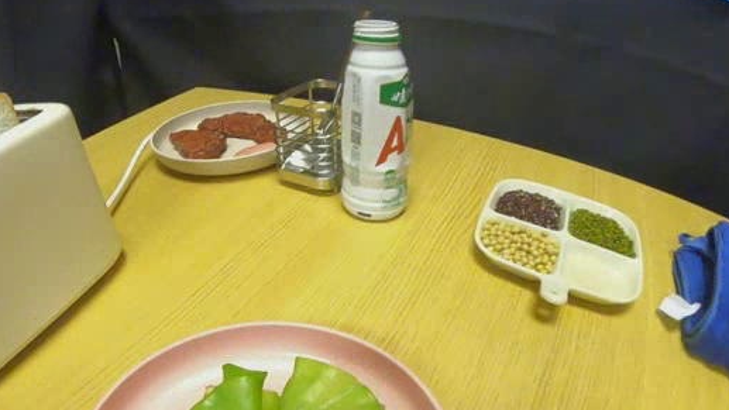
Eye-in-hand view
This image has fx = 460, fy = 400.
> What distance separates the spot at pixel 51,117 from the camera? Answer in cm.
26.9cm.
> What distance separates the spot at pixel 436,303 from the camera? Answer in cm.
35.6cm.
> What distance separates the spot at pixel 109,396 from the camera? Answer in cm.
21.6cm.
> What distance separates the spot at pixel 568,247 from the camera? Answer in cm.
40.3cm.
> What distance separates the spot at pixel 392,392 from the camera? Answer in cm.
25.1cm.
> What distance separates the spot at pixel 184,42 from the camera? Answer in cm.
82.5cm.
